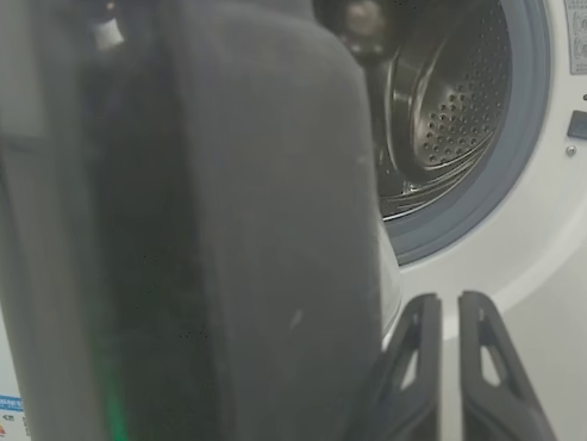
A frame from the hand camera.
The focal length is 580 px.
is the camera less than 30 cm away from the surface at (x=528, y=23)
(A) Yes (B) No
B
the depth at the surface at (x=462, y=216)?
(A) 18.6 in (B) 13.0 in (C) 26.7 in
A
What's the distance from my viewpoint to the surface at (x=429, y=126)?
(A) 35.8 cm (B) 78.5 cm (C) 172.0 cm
B
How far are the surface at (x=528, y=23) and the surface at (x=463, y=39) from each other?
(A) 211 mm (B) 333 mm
B
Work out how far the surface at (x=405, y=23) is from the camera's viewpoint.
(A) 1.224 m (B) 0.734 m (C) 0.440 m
B
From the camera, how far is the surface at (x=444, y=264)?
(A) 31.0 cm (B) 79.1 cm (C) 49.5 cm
C
